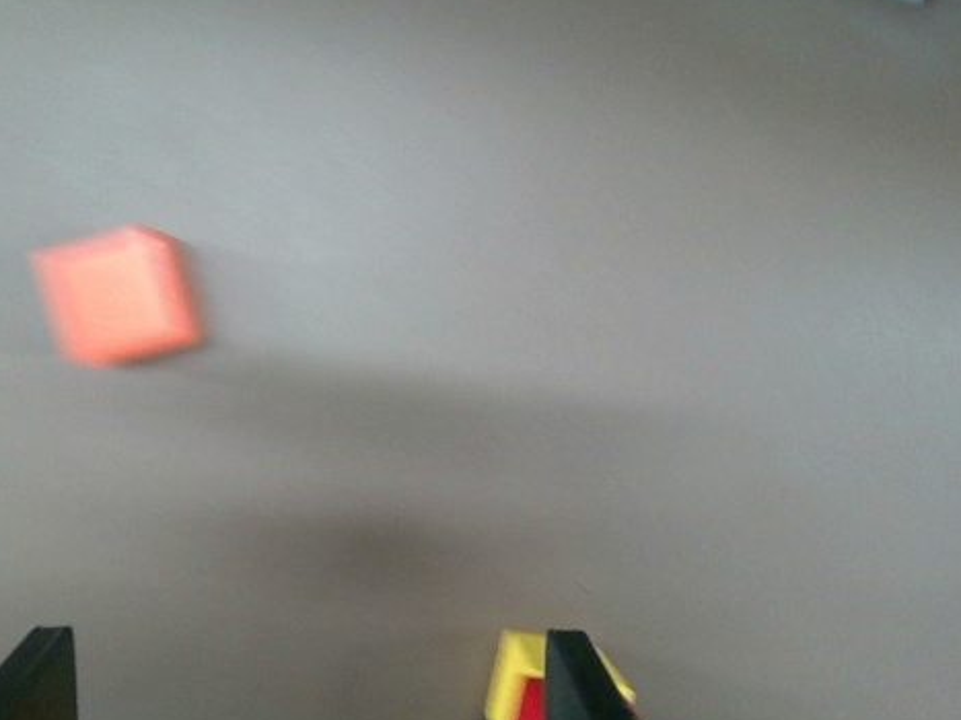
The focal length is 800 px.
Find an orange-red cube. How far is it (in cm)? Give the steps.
Location: (116, 291)
Endpoints: (101, 235), (133, 360)
Apparent span = sqrt((133 - 101)**2 + (360 - 235)**2) = 129 px
True span ~ 5.5 cm
Distance = focal length * true span / apparent span = 800 * 5.5 / 129 = 34.1 cm
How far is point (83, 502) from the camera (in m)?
0.398
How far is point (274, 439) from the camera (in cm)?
40.1
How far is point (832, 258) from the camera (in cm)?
41.1
